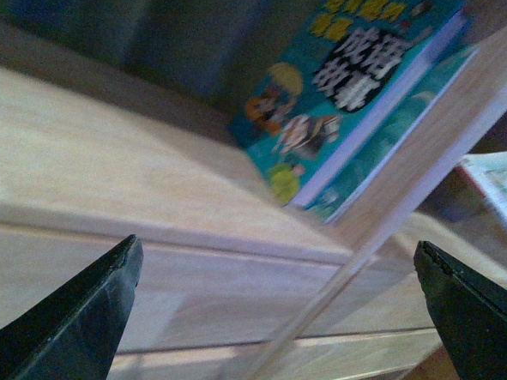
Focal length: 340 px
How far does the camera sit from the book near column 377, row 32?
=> 307 millimeters
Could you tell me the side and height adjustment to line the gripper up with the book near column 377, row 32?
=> right 110 millimeters and up 31 millimeters
